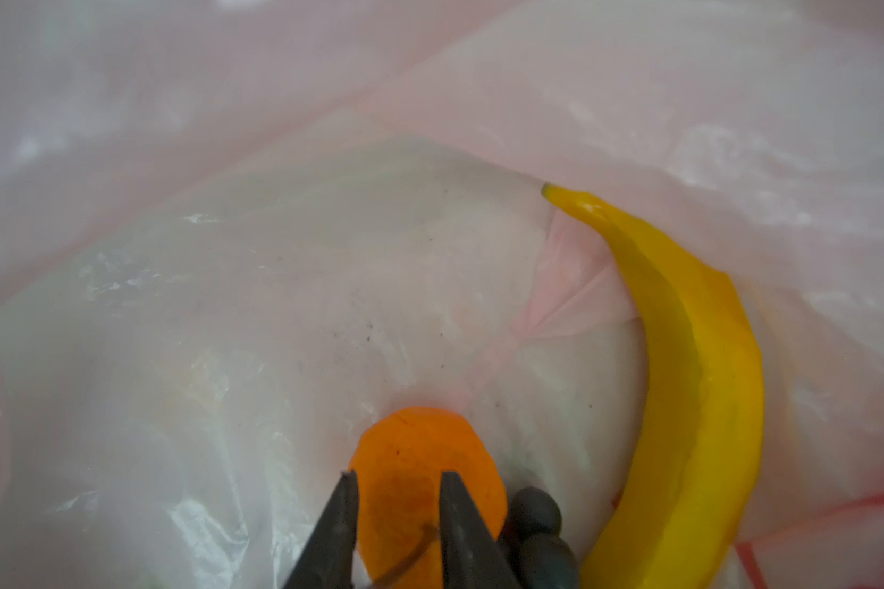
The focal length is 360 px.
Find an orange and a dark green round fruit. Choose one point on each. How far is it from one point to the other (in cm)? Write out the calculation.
Orange: pixel (424, 441), depth ~ 11.3 cm
Dark green round fruit: pixel (548, 568), depth ~ 11.4 cm
Gap across the image ~ 5.5 cm
Depth gap = 11.4 - 11.3 = 0.1 cm
Straight-line distance = sqrt(gap across the image**2 + depth gap**2) = sqrt(5.5**2 + 0.1**2) = 5.5 cm
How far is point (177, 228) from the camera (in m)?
0.162
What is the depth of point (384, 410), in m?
0.149
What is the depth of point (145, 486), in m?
0.140
